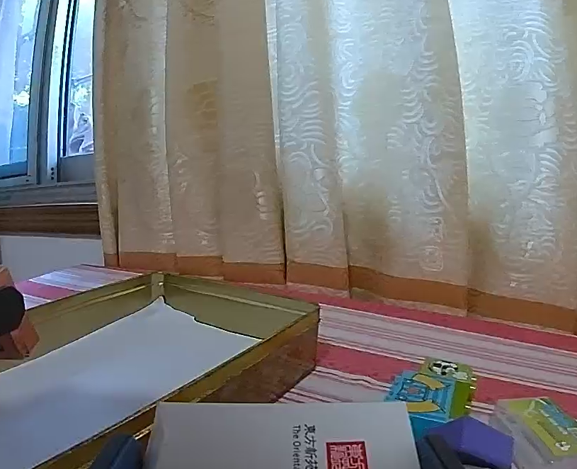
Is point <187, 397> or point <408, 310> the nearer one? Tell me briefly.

Comparing point <187, 397> and point <408, 310>, the smaller distance from the camera belongs to point <187, 397>.

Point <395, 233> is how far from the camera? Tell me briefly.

Point <395, 233> sits 546 mm from the camera.

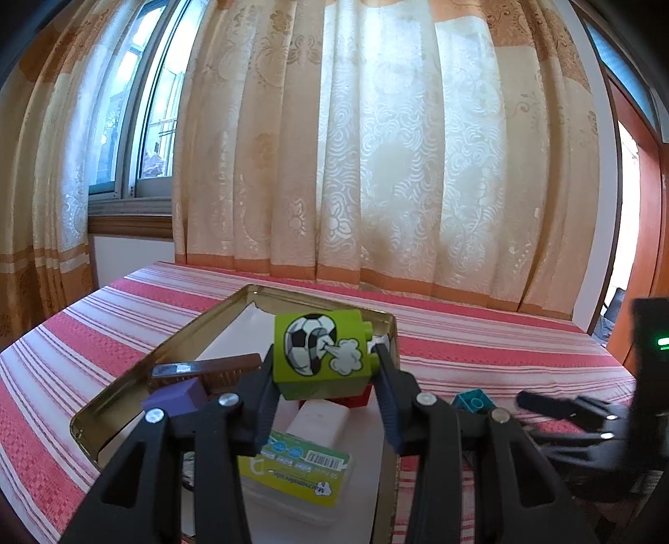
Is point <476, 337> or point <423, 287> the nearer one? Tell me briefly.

Comparing point <476, 337> and point <423, 287>, the smaller distance from the camera belongs to point <476, 337>.

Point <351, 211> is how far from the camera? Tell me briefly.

Point <351, 211> sits 463 mm from the camera.

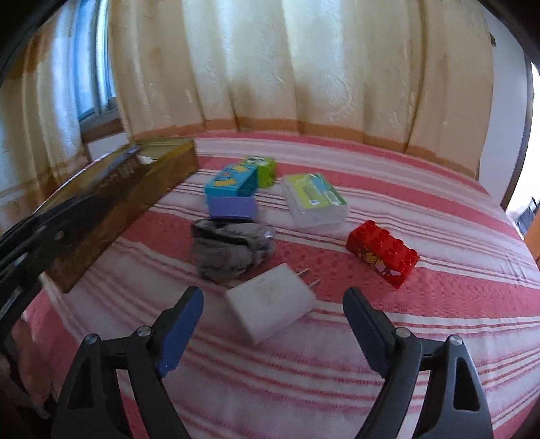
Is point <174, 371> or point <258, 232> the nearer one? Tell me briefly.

Comparing point <174, 371> and point <258, 232>, the smaller distance from the camera belongs to point <174, 371>.

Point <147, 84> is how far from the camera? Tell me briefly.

Point <147, 84> sits 394 mm from the camera.

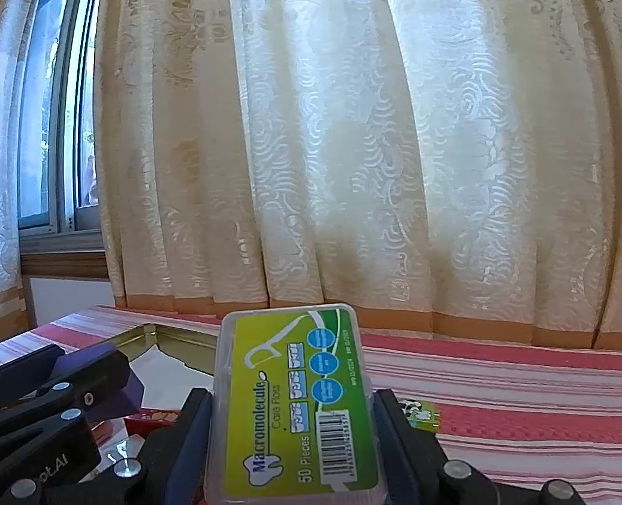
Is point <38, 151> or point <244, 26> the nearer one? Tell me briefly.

Comparing point <38, 151> and point <244, 26>, the smaller distance from the camera belongs to point <244, 26>.

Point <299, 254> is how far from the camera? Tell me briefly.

Point <299, 254> sits 531 mm from the camera.

